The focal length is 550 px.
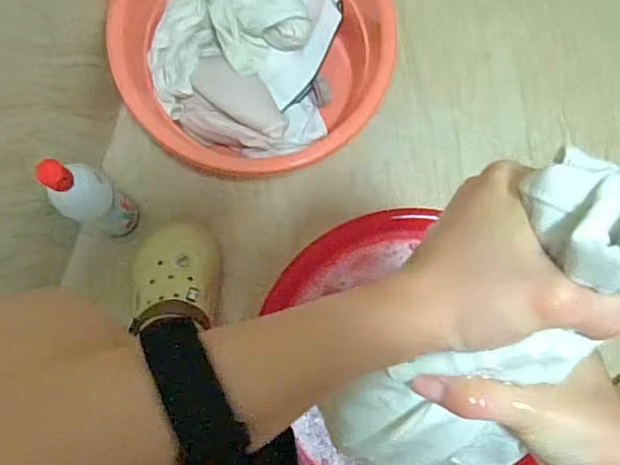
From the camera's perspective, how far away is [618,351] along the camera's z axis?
0.717 meters

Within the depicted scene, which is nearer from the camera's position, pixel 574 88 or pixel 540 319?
pixel 540 319

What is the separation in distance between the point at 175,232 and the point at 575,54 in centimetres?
61.7

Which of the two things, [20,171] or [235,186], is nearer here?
[20,171]

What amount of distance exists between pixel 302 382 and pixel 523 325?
0.094 m

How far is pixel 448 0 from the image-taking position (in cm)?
82.7

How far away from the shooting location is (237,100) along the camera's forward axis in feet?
2.375

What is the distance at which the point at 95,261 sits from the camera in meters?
0.764

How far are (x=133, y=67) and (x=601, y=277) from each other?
24.16 inches

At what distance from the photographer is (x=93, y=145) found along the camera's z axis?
0.737 meters

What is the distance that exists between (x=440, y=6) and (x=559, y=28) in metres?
0.173

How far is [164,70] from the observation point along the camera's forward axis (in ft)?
2.336

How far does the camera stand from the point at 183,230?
73.9cm

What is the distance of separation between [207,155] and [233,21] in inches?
6.27

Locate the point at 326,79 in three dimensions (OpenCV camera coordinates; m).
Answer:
(0.024, -0.208, 0.778)

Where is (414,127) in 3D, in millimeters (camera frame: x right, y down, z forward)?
(149, -146, 787)

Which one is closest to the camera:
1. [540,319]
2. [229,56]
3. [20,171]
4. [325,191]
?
[540,319]

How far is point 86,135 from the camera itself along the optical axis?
0.714m

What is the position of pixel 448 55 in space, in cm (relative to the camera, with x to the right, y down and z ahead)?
(20.2, -25.2, 81.3)

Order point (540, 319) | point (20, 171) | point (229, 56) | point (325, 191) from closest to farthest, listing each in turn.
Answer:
point (540, 319)
point (20, 171)
point (229, 56)
point (325, 191)

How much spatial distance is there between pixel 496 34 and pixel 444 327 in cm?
69.8

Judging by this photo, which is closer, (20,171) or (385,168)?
(20,171)

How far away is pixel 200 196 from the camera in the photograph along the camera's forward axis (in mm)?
788
